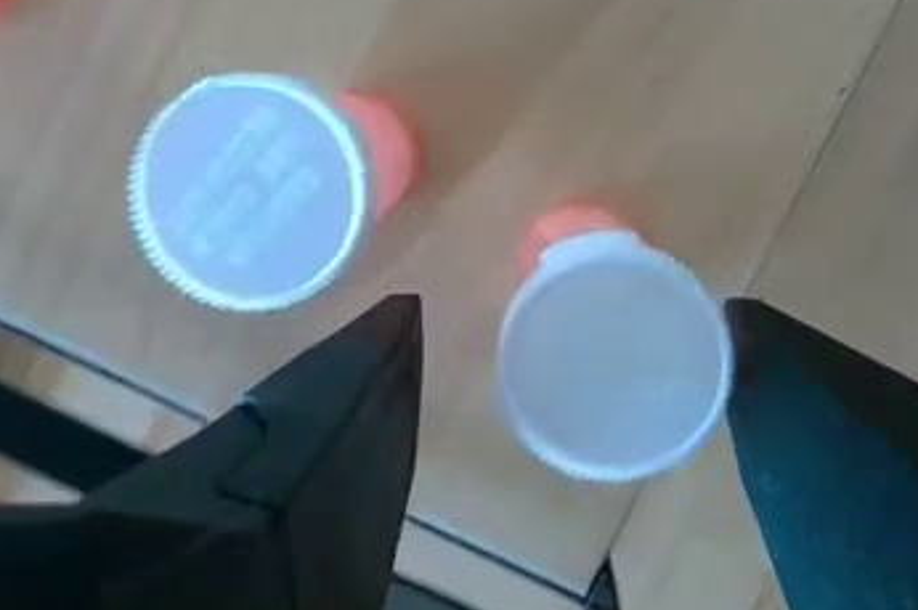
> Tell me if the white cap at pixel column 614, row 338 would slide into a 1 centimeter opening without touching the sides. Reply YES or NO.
NO
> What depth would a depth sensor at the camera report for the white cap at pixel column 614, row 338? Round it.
Approximately 10 centimeters
